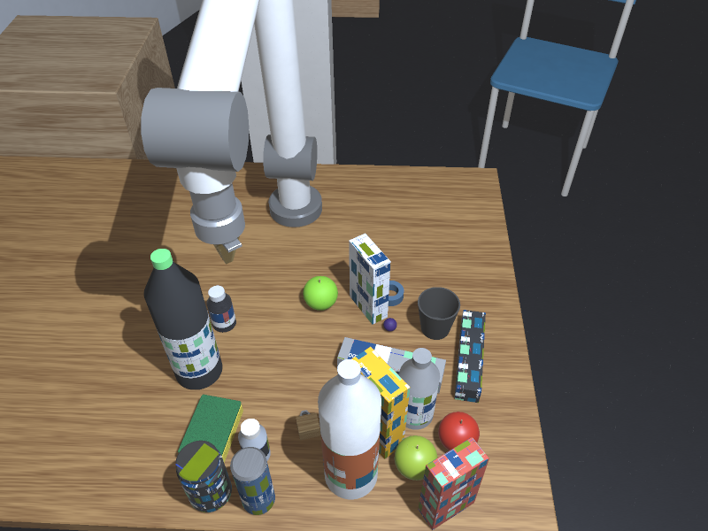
What's the camera's distance to the bottle at (420, 388)? [millimeters] Leave out the unit.
=> 998
Could you estimate how far the block at (308, 427) is from the camera? [millimeters] Leave out the unit.
=> 1066
Compare the spot at pixel (424, 307) with the spot at pixel (249, 424): which one is closer to the camera?
=> spot at pixel (249, 424)
Estimate the distance from the camera to the box at (470, 357). [millimeters] Leave out the unit.
=> 1146
What's the camera depth reading for the spot at pixel (465, 281)? [millimeters] Leave out the unit.
=> 1322
Guess how far the spot at pixel (371, 474) is from the lens. [millimeters] Leave out the unit.
=> 972
